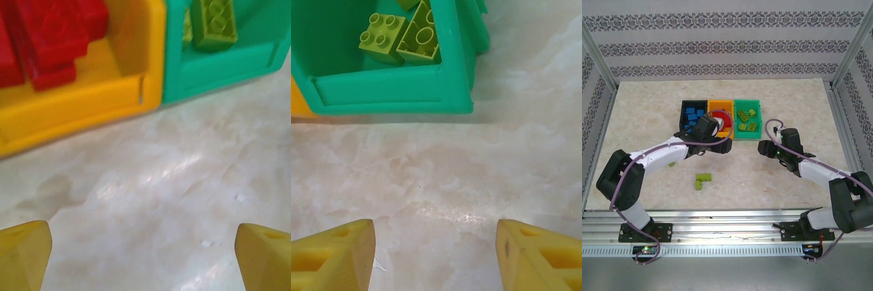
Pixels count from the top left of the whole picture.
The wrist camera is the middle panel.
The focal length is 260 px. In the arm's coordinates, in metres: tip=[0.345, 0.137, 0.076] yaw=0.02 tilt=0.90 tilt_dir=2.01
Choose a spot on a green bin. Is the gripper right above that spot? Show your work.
Green bin: at (387, 91)
Where the gripper would land: (487, 230)
Error right in the image ≈ -0.043 m
Error up in the image ≈ 0.079 m
Image right, in the arm's axes = (cos(yaw), sin(yaw)) = (cos(0.02), sin(0.02)) = (1.000, 0.020)
Image up, in the arm's axes = (-sin(yaw), cos(yaw)) = (-0.020, 1.000)
Move = error right · image right + error up · image up = -0.043 · (1.000, 0.020) + 0.079 · (-0.020, 1.000) = (-0.045, 0.078) m
New position = tip + move = (0.345, 0.137) + (-0.045, 0.078) = (0.300, 0.215) m
Distance to move = √((-0.045)² + 0.078²) = 0.090 m
Lined up (within 0.02 m)? 0.090 ≥ 0.02, so no
